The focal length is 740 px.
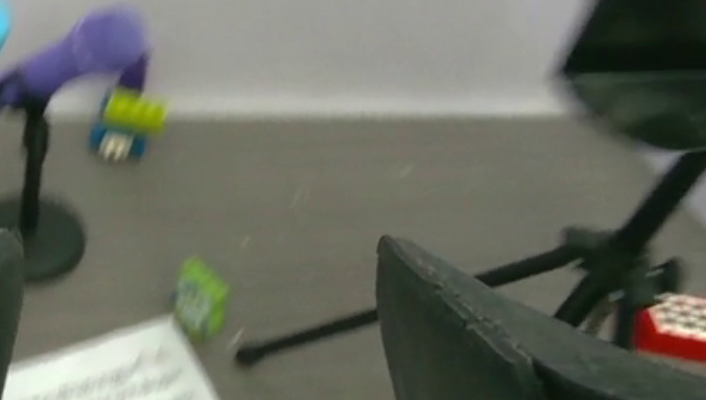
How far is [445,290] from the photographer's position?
11.2cm

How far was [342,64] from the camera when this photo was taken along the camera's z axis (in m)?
0.972

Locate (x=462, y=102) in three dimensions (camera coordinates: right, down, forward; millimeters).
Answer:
(150, -140, 1096)

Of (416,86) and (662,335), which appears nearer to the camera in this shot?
(662,335)

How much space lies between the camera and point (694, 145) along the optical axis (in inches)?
11.39

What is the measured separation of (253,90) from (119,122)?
0.710 feet

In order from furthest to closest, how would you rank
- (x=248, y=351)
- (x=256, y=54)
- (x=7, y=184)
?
(x=256, y=54), (x=7, y=184), (x=248, y=351)

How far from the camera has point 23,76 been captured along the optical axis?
0.532 metres

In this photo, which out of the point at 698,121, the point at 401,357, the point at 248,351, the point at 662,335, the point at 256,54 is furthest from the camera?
the point at 256,54

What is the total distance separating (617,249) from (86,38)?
37.5 cm

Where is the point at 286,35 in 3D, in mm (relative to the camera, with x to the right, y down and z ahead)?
(-84, -203, 907)

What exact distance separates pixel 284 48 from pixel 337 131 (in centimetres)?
13.0

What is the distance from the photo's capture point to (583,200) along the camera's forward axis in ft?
3.353

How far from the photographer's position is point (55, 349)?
61.9 centimetres

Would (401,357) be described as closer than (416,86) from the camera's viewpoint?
Yes

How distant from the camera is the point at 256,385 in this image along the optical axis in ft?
2.184

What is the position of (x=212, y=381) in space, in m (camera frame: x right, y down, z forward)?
(-0.125, 0.160, 0.652)

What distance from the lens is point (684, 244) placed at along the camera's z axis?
1.018 meters

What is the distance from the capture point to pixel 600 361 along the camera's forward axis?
0.087 meters

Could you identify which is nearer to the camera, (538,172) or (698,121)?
(698,121)

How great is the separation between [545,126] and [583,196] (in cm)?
14.5

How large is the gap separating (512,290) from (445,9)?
0.362 m

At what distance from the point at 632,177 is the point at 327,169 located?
1.465ft
